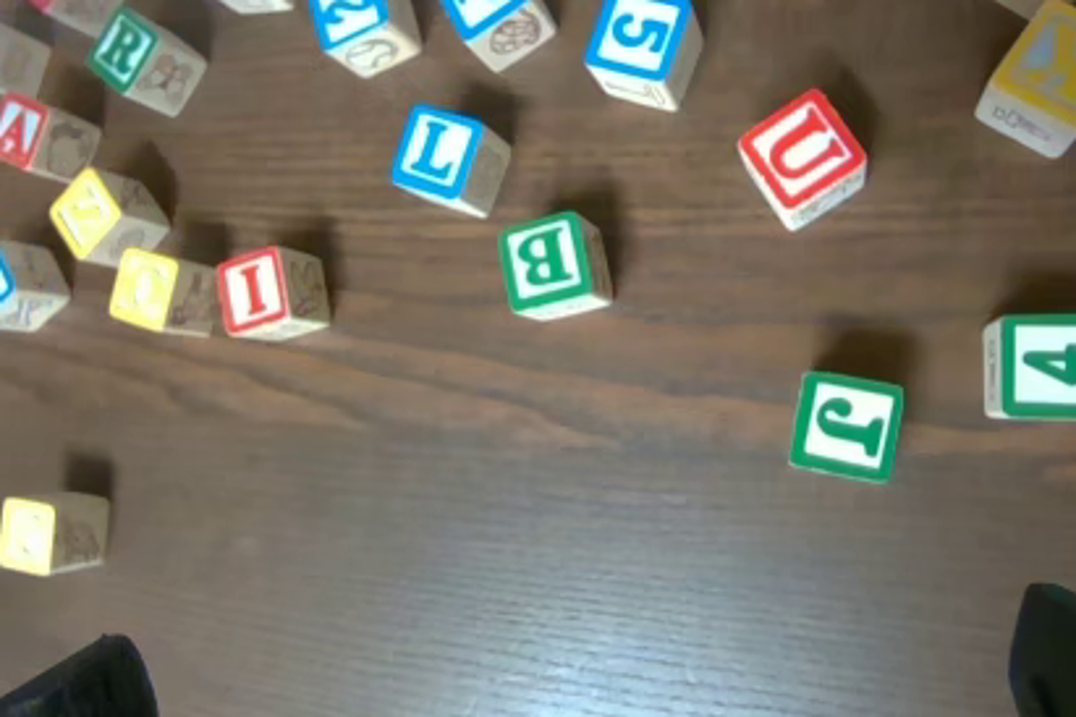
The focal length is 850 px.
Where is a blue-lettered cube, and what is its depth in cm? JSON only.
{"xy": [451, 158], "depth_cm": 30.7}
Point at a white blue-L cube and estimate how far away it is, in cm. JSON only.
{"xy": [493, 6], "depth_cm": 30.5}
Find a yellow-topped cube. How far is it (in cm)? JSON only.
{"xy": [1074, 53], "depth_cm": 24.4}
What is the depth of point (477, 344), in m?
0.333
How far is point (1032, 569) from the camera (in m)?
0.269
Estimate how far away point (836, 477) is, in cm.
28.9
